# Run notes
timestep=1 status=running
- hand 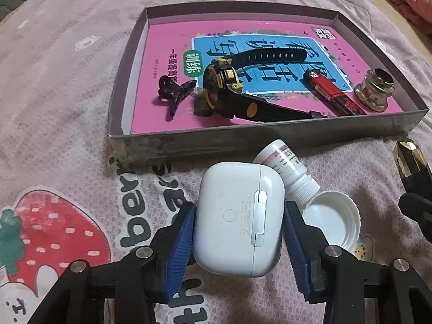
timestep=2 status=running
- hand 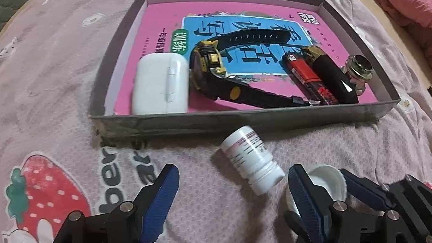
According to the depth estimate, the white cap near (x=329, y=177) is 0.14 metres from the camera.
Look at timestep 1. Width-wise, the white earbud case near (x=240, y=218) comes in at 0.04 metres.
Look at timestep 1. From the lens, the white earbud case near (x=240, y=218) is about 0.10 metres away.
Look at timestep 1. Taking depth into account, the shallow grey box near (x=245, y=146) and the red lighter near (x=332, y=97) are 0.10 metres apart.
